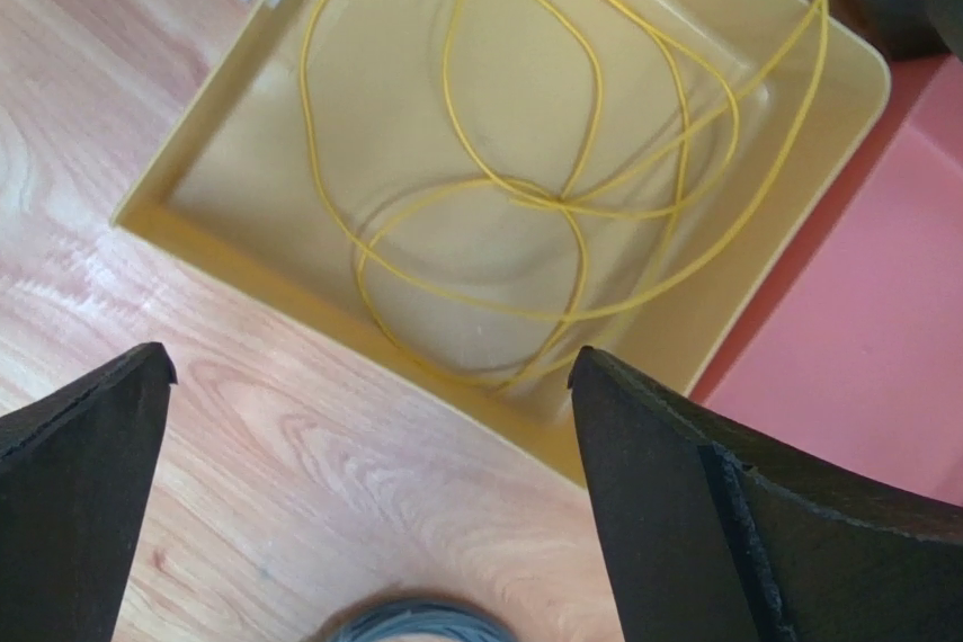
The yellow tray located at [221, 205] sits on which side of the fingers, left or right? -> Left
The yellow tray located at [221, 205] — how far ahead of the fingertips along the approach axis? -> ~0.120 meters
